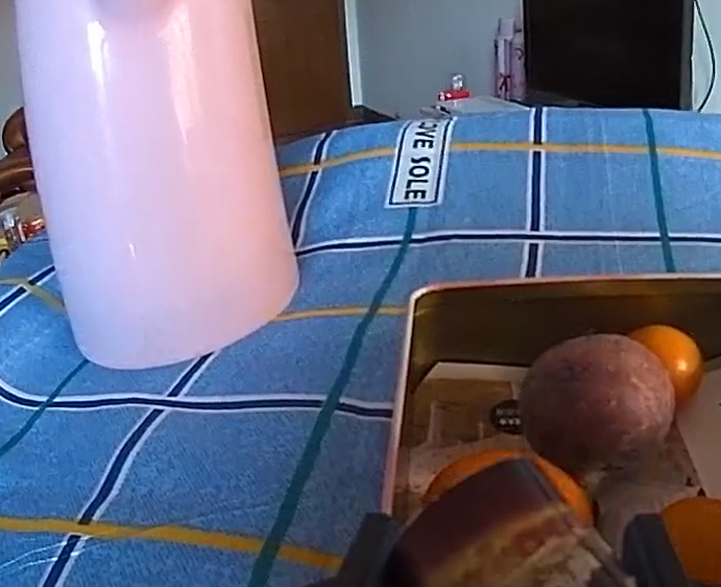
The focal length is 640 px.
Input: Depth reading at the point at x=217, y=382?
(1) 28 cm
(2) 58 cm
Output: 1
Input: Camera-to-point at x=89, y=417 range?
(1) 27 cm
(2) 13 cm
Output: 1
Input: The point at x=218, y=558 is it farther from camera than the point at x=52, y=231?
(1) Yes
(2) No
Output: 2
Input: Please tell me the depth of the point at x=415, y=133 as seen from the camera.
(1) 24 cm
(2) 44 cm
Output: 2
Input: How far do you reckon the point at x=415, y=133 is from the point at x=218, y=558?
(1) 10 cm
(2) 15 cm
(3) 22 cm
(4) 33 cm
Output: 4
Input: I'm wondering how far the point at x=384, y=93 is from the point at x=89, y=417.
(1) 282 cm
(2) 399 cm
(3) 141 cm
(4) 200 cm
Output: 2
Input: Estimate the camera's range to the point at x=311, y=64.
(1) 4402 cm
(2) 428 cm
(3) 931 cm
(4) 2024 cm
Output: 2
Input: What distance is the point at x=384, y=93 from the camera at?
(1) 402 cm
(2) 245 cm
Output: 1
